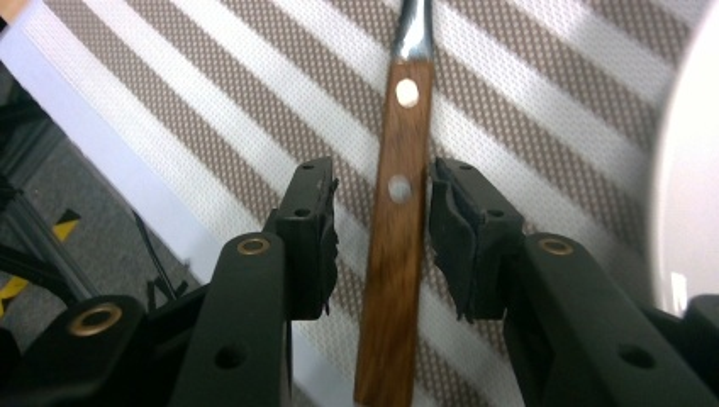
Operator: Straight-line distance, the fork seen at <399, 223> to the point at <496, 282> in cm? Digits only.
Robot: 2.9
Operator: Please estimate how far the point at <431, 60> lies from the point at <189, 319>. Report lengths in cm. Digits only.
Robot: 9.3
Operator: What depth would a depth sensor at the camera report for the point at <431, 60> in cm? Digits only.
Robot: 10.8
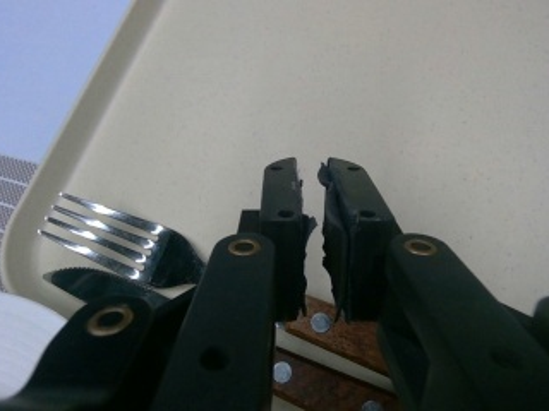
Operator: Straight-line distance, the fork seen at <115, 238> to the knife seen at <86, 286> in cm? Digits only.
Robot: 2.2
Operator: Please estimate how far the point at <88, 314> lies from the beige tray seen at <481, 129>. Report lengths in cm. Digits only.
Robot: 13.1
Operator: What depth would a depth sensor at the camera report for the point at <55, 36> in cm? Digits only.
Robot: 22.9
